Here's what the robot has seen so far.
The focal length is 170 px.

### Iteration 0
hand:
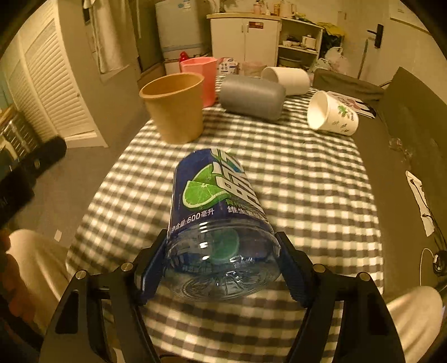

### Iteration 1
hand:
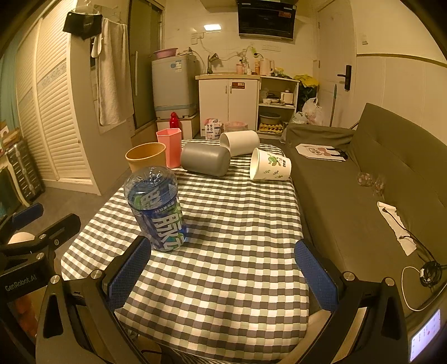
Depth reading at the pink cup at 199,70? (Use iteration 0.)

Roughly 240 millimetres from the viewpoint.

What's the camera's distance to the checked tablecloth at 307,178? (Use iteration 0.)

202 millimetres from the camera.

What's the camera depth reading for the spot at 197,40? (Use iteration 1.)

1712 millimetres, roughly.

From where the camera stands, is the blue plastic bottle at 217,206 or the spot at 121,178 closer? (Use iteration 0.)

Pretty sure it's the blue plastic bottle at 217,206.

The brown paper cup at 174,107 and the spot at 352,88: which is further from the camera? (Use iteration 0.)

the spot at 352,88

